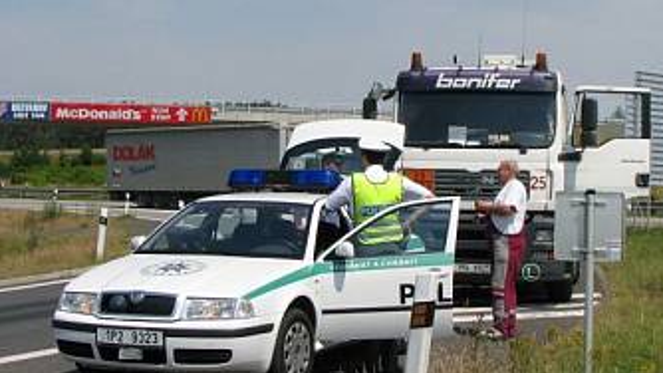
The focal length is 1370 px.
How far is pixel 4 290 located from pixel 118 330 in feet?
38.9

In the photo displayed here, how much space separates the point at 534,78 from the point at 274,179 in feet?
14.0

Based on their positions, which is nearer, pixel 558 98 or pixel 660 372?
pixel 660 372

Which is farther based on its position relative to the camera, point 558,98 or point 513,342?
point 558,98

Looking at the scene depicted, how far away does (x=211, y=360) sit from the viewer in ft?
32.4

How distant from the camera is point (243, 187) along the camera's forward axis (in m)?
14.2

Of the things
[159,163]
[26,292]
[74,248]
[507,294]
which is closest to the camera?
[507,294]

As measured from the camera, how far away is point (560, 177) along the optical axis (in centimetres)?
1645

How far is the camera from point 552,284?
18068 mm

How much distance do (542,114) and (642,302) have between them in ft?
8.54

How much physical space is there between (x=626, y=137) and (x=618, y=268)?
18.8 feet

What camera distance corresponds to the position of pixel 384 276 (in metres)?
11.4

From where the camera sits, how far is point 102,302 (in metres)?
10.2

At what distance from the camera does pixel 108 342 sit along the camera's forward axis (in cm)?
1002

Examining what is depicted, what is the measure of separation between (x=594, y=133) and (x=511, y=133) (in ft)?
3.75

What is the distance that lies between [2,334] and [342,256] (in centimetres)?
527

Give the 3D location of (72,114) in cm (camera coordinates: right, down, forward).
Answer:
(-1470, -415, 7898)

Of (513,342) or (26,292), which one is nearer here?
(513,342)

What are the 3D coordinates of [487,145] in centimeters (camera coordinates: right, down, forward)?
(189, -49, 1656)

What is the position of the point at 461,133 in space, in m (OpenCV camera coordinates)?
(1.60, -0.64, 16.74)

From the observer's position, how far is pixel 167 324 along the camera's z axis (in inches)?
390

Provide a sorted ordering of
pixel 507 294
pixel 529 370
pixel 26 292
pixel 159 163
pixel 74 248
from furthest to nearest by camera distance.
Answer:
pixel 159 163 → pixel 74 248 → pixel 26 292 → pixel 507 294 → pixel 529 370

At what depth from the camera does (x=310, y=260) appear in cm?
1080
